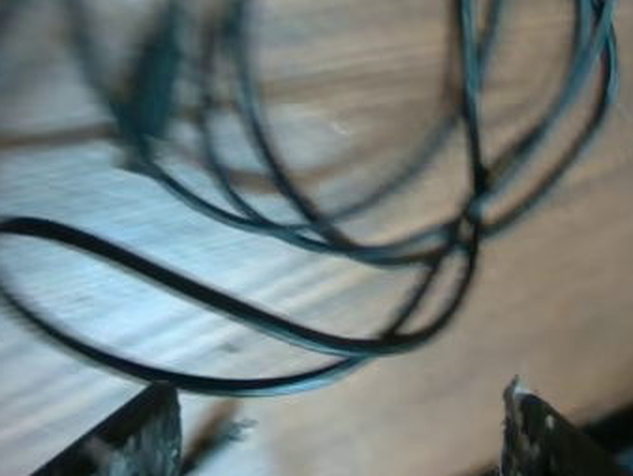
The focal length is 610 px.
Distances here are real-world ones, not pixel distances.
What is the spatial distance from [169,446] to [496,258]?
0.697ft

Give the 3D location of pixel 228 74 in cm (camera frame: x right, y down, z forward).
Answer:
(-2.7, -5.0, 18.7)

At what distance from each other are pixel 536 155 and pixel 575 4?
6.2 cm

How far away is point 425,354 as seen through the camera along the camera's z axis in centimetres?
29.5

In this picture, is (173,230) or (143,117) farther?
(173,230)

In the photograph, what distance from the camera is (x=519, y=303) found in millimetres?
301

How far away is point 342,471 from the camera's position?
0.321 meters

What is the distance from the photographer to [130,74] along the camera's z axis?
0.582 feet

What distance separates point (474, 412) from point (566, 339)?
6.5cm

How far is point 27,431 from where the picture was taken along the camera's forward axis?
235mm

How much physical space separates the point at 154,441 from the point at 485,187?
195 millimetres

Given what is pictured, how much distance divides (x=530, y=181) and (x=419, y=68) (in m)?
0.082

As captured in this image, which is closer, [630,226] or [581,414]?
[630,226]

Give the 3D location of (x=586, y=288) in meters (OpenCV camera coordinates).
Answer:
(0.142, 0.027, 0.315)

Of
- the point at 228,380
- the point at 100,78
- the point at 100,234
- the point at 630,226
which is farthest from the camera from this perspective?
the point at 630,226

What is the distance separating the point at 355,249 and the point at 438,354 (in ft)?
0.288

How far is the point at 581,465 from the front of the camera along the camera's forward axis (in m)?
0.068

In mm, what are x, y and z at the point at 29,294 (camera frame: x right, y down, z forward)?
(-93, 18, 205)

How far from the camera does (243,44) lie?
18.4cm

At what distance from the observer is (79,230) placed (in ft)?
0.651

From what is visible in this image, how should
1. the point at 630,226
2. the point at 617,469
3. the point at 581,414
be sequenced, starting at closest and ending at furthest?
the point at 617,469
the point at 630,226
the point at 581,414

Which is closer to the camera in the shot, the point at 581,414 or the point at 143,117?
the point at 143,117

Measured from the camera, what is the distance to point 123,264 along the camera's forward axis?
21.1 cm
